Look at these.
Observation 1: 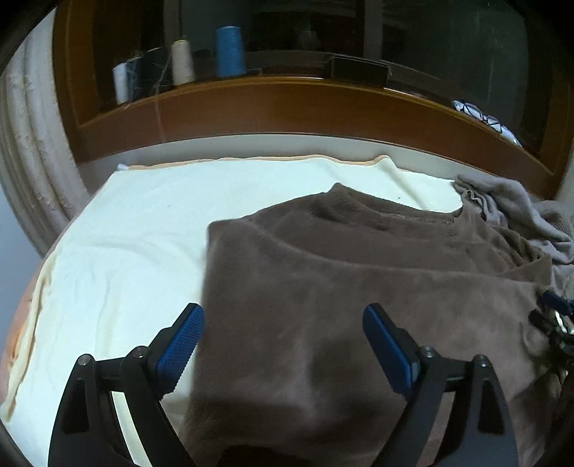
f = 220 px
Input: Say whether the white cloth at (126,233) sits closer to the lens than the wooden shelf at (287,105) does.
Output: yes
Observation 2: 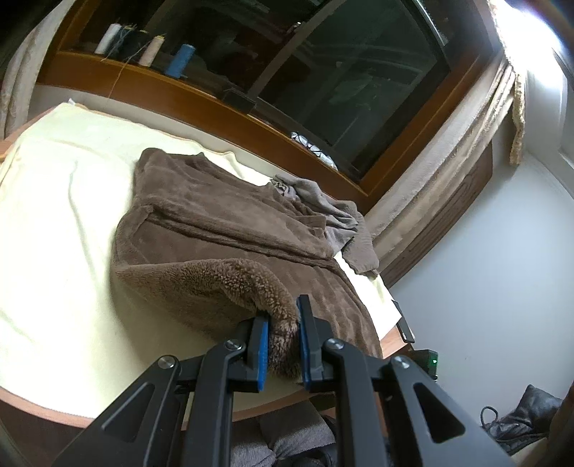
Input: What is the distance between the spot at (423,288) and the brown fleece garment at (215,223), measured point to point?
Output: A straight line from the spot at (423,288) to the brown fleece garment at (215,223) would be 2232 millimetres long.
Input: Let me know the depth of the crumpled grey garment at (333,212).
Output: Seen from the camera, the crumpled grey garment at (333,212) lies at a depth of 661 millimetres.
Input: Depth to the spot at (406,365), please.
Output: Looking through the camera, the spot at (406,365) is about 61 millimetres away.
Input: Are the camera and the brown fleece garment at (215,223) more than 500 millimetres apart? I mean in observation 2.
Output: no
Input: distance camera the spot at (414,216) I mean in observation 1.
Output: The estimated depth of the spot at (414,216) from the camera is 205 millimetres.
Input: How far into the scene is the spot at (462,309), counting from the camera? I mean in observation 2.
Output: Relative to the camera, the spot at (462,309) sits at a depth of 1477 millimetres.
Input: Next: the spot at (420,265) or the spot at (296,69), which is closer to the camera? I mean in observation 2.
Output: The nearer to the camera, of the spot at (420,265) and the spot at (296,69), is the spot at (296,69).
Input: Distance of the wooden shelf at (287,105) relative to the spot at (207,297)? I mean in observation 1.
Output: The distance from the spot at (207,297) to the wooden shelf at (287,105) is 317 millimetres.
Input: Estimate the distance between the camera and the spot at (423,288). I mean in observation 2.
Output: The spot at (423,288) has a depth from the camera of 1873 millimetres.
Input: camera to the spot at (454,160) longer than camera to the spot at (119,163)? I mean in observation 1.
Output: no
